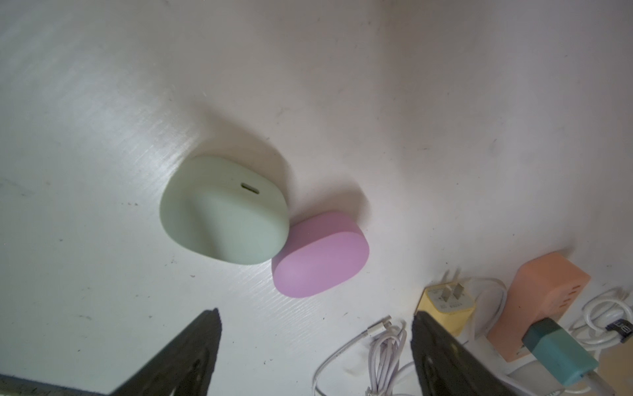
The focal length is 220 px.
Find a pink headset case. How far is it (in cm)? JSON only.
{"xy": [324, 254], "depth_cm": 12.5}
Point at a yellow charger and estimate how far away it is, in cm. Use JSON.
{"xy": [447, 303], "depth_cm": 20.0}
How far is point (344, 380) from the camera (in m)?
0.271
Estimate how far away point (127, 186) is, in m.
0.105
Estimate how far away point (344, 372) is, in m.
0.260
